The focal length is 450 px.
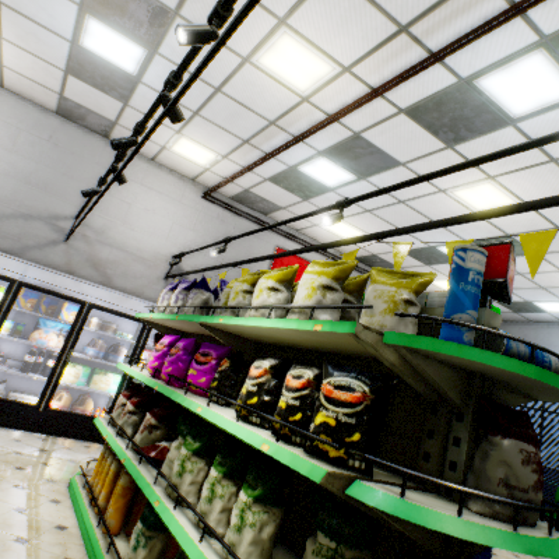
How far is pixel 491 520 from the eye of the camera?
1707mm

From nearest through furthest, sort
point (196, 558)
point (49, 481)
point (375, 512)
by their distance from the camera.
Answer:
point (375, 512), point (196, 558), point (49, 481)

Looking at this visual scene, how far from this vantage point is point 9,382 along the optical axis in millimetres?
7627

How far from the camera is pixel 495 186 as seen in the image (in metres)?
6.11

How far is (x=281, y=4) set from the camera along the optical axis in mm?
4167

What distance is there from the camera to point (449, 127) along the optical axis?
517 centimetres

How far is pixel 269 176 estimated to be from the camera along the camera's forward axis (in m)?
8.10

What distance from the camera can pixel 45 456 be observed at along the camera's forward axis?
6168 millimetres

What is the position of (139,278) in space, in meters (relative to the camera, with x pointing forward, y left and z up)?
(8.85, 2.63, 0.07)

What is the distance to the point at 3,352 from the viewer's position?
24.1 feet

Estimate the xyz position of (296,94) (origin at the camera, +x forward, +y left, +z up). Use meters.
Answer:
(5.47, -0.24, 2.37)

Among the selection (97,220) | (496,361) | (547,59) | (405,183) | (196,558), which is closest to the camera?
(496,361)

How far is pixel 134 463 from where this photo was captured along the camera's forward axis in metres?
3.74

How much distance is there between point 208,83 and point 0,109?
4.32 meters

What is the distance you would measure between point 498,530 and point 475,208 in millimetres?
6209

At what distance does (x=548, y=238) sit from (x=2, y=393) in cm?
756

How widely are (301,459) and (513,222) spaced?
6.50 meters

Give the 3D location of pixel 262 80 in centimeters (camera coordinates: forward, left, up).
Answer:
(542, 20, 251)

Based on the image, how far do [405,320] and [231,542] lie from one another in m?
1.39

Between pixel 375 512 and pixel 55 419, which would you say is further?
pixel 55 419

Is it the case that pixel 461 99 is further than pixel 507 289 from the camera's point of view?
Yes

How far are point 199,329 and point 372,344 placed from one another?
279cm

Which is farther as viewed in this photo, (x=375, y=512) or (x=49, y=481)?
(x=49, y=481)
